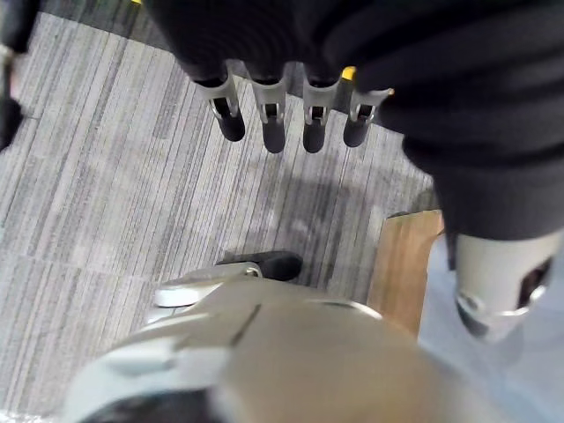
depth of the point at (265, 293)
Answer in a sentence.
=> The distance from the camera to the point at (265, 293) is 21.4 cm.
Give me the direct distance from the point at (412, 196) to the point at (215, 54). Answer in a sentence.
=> As the crow flies, the point at (412, 196) to the point at (215, 54) is 66.3 cm.
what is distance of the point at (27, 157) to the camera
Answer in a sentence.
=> The depth of the point at (27, 157) is 53.8 cm.
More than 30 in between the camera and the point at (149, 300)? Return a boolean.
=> false
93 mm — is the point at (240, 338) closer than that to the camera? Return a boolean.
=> false
